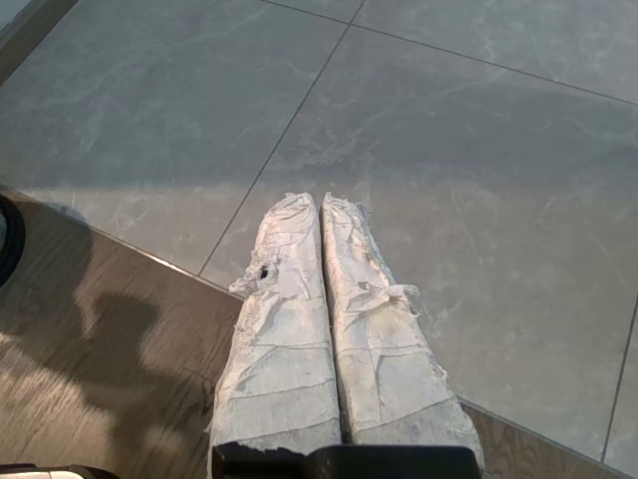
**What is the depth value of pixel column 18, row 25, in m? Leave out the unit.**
0.940

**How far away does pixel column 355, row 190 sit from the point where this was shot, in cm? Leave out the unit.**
83.2

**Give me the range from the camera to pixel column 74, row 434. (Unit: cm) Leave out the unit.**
66.3

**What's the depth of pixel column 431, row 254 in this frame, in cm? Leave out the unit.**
78.1

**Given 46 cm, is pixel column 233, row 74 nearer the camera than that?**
nope

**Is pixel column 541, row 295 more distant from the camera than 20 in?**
yep

